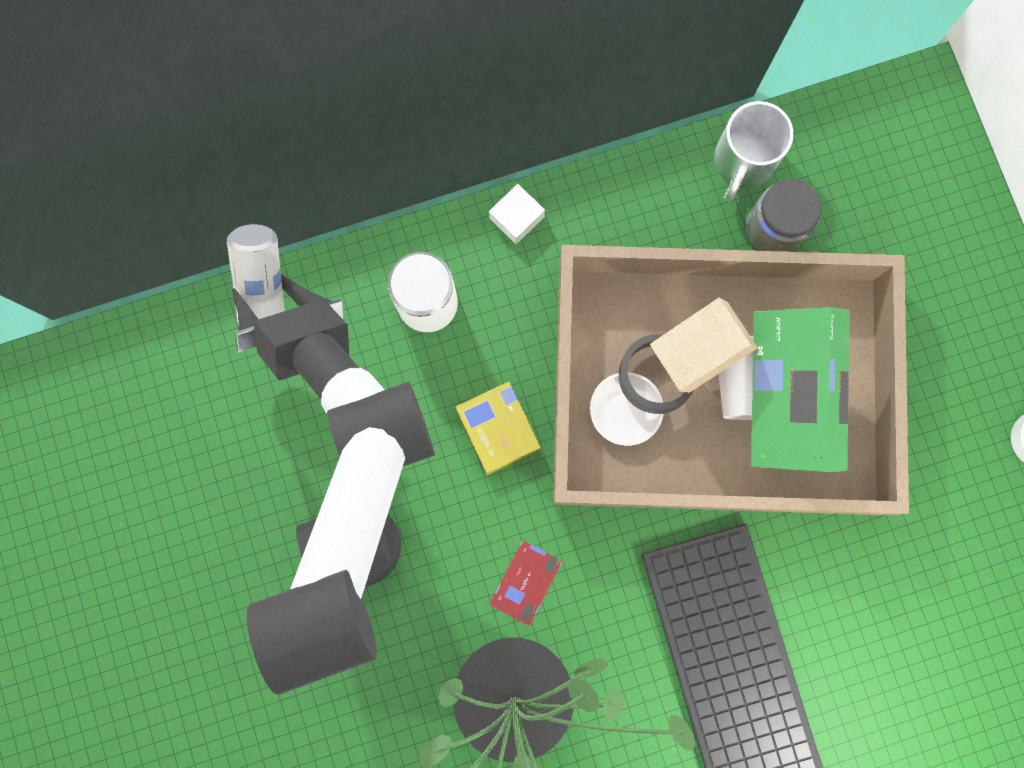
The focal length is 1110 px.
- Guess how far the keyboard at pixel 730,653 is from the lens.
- 4.2 feet.
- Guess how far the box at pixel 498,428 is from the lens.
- 4.3 feet.
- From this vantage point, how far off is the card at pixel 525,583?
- 4.3 feet.
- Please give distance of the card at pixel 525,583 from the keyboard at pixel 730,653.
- 0.8 feet.
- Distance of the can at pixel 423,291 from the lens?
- 4.1 feet.
